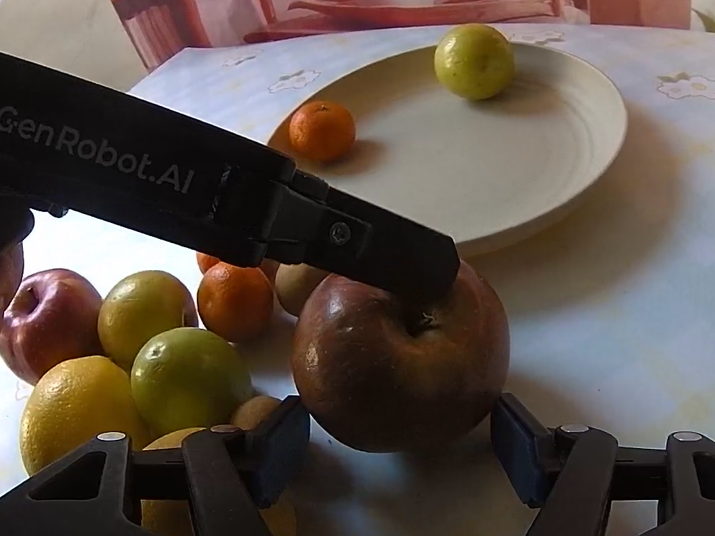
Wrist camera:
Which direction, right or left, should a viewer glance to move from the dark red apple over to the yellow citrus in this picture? left
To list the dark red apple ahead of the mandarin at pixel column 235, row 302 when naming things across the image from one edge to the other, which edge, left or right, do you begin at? right
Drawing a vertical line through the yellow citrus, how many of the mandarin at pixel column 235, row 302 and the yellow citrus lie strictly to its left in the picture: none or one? none
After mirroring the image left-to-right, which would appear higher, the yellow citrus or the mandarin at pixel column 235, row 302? the mandarin
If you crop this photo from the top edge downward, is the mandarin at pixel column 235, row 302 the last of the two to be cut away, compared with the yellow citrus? no
